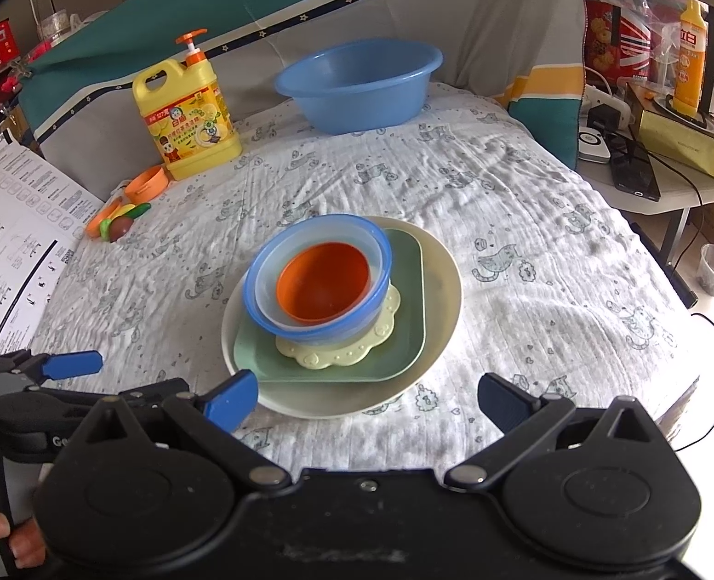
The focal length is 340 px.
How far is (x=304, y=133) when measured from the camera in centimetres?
53.0

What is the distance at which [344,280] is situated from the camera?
0.777ft

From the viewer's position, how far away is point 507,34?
46.4 cm

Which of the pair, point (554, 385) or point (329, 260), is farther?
point (329, 260)

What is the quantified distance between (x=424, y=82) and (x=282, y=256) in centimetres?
37.0

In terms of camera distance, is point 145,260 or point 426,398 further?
point 145,260

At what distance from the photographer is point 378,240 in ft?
0.757

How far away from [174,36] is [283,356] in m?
0.719

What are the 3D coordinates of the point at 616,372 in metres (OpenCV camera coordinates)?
(0.173, 0.055, 0.175)

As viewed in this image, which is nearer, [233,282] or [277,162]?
[233,282]

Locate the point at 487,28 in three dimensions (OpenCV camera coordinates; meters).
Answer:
(0.242, -0.496, 0.471)

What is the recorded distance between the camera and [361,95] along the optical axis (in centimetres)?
41.2

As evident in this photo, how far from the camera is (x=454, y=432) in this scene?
0.582 feet

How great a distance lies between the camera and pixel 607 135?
0.427 m

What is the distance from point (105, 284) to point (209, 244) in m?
0.190

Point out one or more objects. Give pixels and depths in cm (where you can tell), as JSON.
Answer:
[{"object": "orange bowl", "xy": [324, 283], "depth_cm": 24.3}, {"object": "clear bowl", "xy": [271, 306]}, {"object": "green square plate", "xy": [407, 343], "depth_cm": 21.9}, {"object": "cream round plate", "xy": [439, 283], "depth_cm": 24.2}, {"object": "large blue basin", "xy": [358, 86], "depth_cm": 39.2}, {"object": "yellow detergent jug", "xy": [186, 122], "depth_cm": 48.1}]

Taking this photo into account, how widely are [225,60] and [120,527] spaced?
2.574ft

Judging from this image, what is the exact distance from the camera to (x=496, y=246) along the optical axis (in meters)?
0.277
